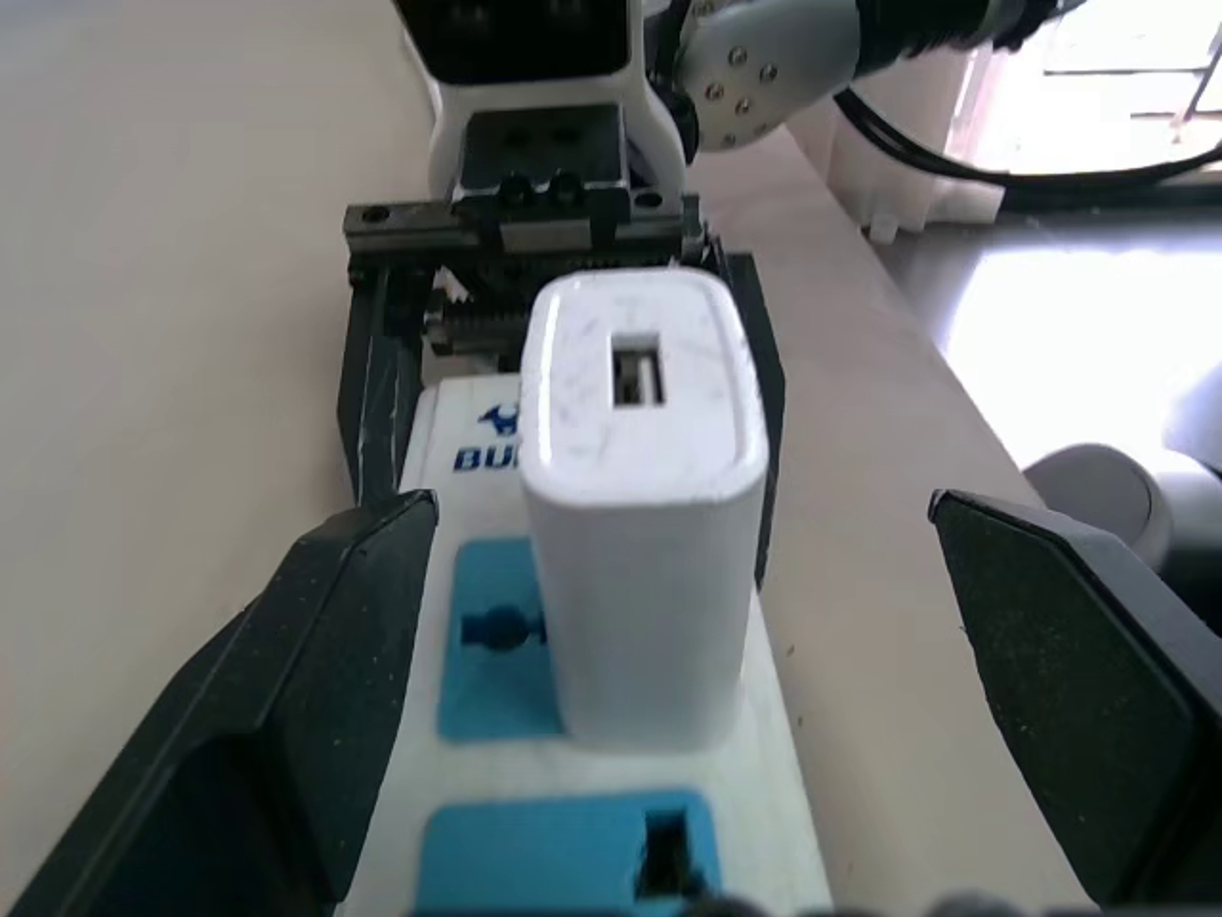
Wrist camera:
true width of the white charger @ (640, 497) (centimetres): 2.6
the white charger @ (640, 497) major axis length (centimetres): 6.8
the white charger @ (640, 497) distance from viewpoint (centimetres): 8.1
